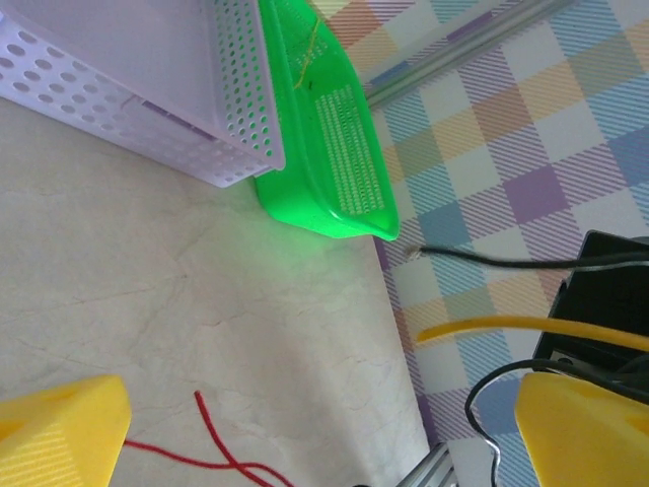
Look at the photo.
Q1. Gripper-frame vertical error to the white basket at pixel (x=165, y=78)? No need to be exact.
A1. up 5 cm

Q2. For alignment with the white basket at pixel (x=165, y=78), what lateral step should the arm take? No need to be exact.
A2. left 16 cm

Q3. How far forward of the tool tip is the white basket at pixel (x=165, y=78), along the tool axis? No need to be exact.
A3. 39 cm

